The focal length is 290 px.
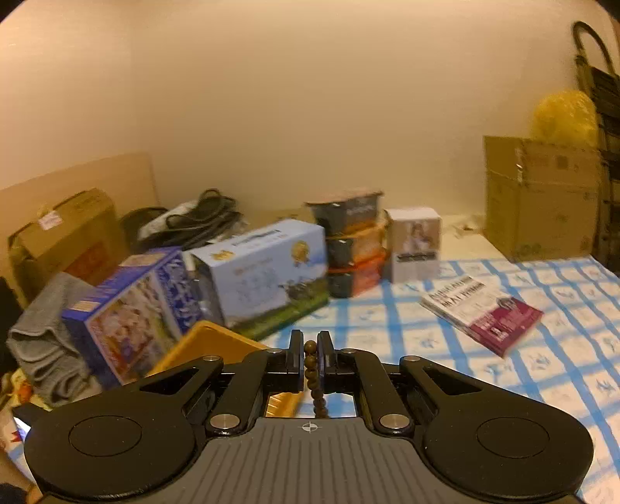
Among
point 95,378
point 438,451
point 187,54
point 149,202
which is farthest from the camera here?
point 149,202

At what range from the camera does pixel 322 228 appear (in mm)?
638

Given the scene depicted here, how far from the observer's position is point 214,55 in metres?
1.061

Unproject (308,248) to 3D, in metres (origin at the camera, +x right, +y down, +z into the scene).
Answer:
(-0.002, -0.042, 0.626)

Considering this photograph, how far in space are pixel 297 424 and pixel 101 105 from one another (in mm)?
1561

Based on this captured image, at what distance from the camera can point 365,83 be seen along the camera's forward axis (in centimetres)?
104.9

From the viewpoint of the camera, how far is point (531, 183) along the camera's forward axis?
65.2 centimetres

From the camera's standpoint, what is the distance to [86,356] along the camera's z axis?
0.368 m

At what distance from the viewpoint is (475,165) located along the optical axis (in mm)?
1116

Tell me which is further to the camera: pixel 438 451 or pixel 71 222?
pixel 71 222

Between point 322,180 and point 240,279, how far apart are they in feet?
2.843

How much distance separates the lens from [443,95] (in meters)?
1.009

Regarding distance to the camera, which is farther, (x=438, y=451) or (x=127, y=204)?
(x=127, y=204)

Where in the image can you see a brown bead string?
(312, 378)

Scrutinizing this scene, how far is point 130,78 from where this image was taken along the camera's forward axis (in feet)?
3.601

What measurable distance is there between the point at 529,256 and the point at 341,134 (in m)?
0.897

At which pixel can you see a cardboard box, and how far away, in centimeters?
(542, 201), 66.2 centimeters

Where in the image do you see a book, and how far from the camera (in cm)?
(484, 313), 53.9 cm

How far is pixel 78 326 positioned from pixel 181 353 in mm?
176

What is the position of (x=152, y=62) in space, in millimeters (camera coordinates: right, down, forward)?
(-835, -1094, 1078)
